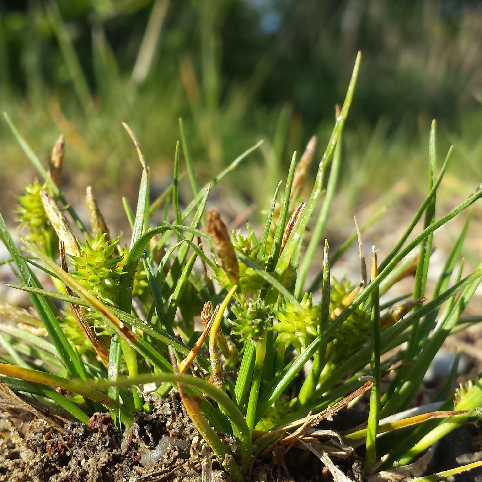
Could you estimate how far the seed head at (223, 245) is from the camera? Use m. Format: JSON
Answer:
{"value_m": 0.129}
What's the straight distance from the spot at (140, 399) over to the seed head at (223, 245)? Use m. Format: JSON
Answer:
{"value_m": 0.047}
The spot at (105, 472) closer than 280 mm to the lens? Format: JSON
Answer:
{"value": true}
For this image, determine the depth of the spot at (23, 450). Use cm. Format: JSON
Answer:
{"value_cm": 16.5}
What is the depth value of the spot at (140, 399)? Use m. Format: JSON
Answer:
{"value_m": 0.162}
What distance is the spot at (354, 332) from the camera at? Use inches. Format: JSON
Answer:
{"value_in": 6.0}
